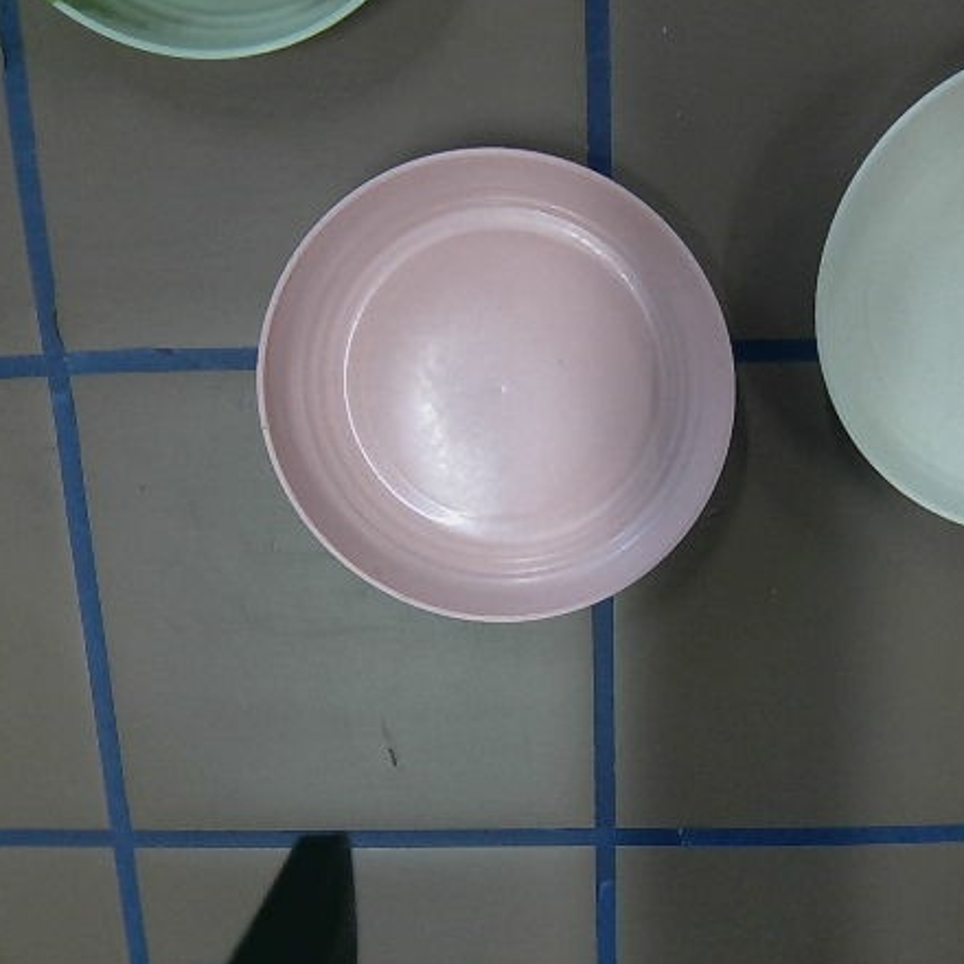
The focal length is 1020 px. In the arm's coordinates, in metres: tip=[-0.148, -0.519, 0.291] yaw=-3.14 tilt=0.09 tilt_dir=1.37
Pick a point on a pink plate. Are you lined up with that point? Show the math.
Pink plate: pixel (496, 377)
Going straight down, the gripper lands at: (621, 477)
Offset right in the image ≈ -0.055 m
Offset up in the image ≈ 0.046 m
Image right, in the arm's axes = (cos(yaw), sin(yaw)) = (cos(-3.14), sin(-3.14)) = (-1.000, -0.002)
Image up, in the arm's axes = (-sin(yaw), cos(yaw)) = (0.002, -1.000)
Move = offset right × image right + offset up × image up = -0.055 × (-1.000, -0.002) + 0.046 × (0.002, -1.000) = (0.055, -0.046) m
New position = tip + move = (-0.148, -0.519) + (0.055, -0.046) = (-0.093, -0.565) m
Length of the move = √(0.055² + (-0.046)²) = 0.072 m
Lined up (within 0.02 m)? 0.072 ≥ 0.02, so no
